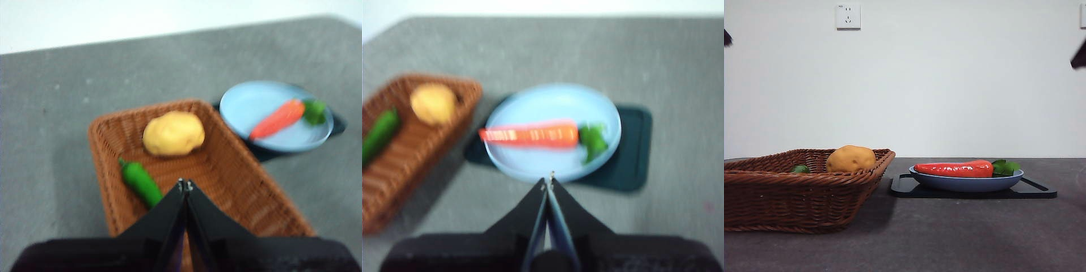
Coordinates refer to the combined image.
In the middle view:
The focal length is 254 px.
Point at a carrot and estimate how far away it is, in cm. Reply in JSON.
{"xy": [532, 135], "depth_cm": 35.2}
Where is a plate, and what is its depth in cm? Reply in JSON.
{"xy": [501, 111], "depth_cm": 42.0}
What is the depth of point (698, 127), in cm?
37.8
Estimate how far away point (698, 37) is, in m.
0.554
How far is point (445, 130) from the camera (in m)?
0.348
